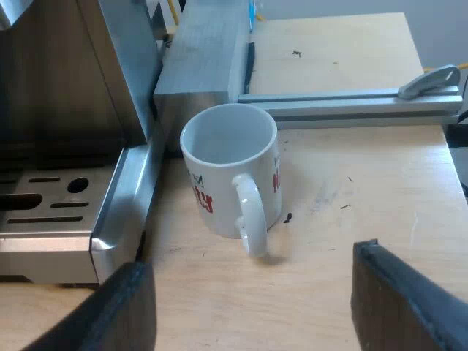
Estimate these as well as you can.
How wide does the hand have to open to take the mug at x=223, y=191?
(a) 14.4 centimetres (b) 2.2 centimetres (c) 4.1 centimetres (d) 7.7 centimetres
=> (d)
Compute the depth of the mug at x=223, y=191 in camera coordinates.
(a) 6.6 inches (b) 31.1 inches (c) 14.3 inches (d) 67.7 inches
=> (c)
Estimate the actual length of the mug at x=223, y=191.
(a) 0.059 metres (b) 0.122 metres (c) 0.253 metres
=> (b)
